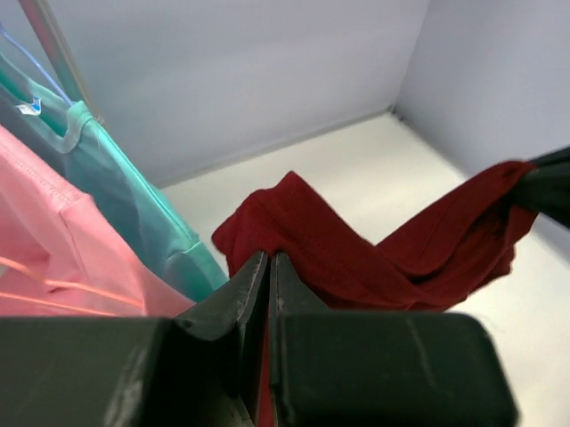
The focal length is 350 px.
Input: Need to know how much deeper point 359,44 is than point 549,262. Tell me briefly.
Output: Something like 9.2cm.
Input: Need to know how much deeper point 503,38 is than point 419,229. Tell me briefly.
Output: Something like 36.9cm.
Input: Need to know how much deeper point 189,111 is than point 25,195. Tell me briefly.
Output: Something like 37.7cm.
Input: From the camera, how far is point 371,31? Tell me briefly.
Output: 68.0cm, roughly.
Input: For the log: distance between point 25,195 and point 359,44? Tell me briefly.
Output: Around 65.4cm, point to point.
